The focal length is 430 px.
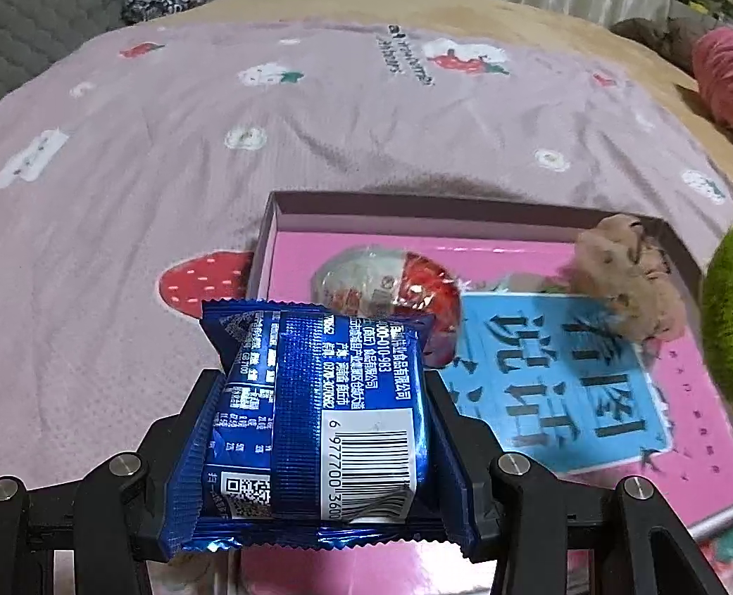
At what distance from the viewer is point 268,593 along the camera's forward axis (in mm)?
140

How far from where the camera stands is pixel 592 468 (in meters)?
0.187

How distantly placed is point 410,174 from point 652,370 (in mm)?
219

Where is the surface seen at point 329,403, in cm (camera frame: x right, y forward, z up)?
(-0.9, 10.2, -2.5)

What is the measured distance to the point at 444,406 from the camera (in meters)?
0.102

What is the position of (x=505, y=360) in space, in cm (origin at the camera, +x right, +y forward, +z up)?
(7.6, 22.7, -3.5)

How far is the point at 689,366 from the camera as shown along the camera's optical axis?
23.0cm

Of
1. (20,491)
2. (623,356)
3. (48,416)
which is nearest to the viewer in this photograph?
(20,491)

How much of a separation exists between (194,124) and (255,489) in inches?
13.81

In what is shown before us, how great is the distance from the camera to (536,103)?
45.1 cm

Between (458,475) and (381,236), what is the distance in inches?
8.32

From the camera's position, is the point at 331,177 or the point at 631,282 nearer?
the point at 631,282

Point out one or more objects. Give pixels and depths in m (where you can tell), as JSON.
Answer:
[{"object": "pink shallow box", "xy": [705, 520]}, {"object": "red-and-white wrapped egg toy", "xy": [380, 278], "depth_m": 0.194}, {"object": "lilac strawberry-print sheet", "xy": [190, 151], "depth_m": 0.319}, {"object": "blue snack packet", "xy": [320, 419], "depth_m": 0.099}, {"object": "beige scrunchie", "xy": [623, 281], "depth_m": 0.214}]

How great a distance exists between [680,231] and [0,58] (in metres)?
0.913

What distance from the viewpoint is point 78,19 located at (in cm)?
58.8

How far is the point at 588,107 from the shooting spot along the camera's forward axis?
1.539 feet

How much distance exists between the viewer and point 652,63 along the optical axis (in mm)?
893

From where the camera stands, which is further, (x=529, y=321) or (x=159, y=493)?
(x=529, y=321)
